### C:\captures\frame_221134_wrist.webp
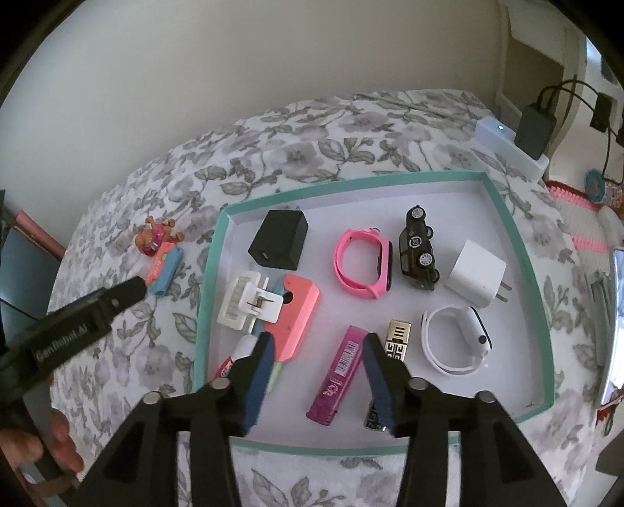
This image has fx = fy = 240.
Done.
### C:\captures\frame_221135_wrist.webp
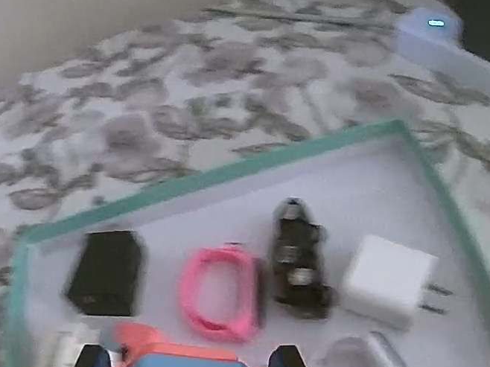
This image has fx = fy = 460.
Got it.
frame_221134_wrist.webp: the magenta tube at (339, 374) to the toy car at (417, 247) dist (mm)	111
